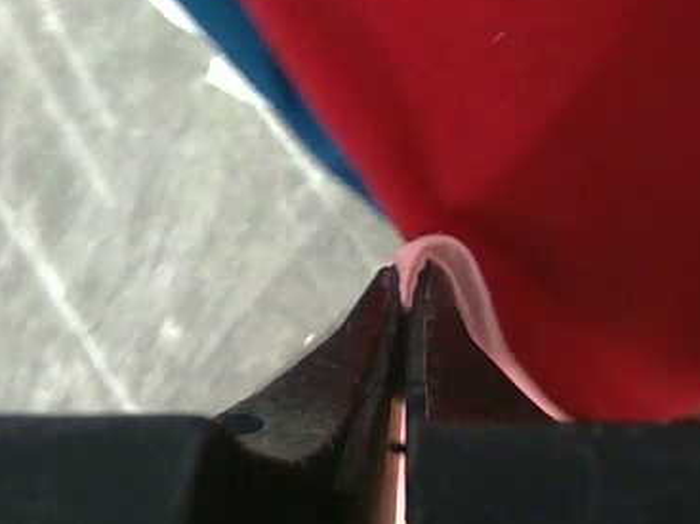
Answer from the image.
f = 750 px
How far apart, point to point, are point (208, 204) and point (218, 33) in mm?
78
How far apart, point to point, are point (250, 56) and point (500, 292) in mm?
85
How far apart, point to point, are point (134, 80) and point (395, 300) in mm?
158
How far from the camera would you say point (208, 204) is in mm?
248
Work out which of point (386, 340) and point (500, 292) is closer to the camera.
point (386, 340)
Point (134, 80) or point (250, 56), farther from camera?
point (134, 80)
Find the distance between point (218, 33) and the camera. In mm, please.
180
